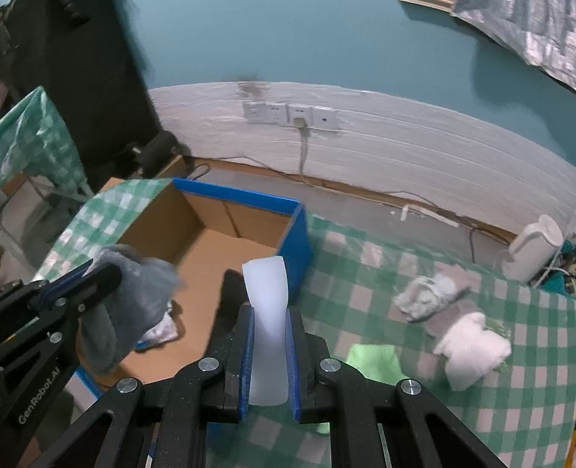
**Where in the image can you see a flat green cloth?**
[373, 356]

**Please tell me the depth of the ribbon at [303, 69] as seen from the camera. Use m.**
ribbon not visible

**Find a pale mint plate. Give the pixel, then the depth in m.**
can't see any pale mint plate

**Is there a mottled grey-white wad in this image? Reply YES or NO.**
YES

